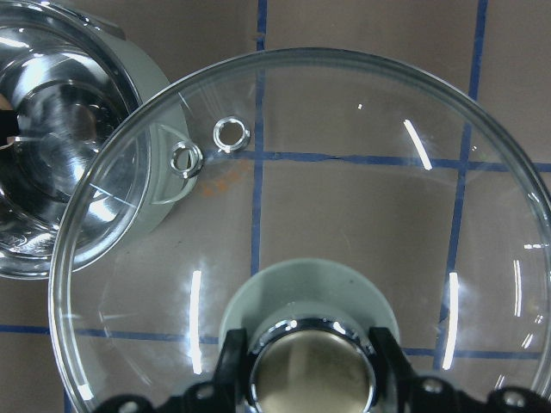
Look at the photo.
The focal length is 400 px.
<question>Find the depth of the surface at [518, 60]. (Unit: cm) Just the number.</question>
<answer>43.5</answer>
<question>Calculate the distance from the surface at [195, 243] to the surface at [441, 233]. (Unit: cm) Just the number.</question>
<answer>29.3</answer>
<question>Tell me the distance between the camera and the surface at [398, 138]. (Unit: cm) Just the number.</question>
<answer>44.3</answer>
